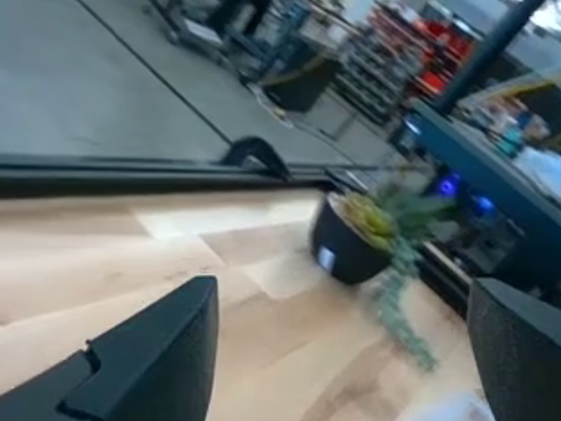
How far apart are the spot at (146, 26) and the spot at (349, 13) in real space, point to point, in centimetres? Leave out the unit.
169.1
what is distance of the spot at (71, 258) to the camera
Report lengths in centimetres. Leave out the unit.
37.7
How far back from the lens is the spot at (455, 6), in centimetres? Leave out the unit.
445.5
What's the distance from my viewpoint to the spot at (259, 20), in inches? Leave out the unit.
156.1
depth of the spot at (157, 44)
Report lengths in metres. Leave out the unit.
3.557
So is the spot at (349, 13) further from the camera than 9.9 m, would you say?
no
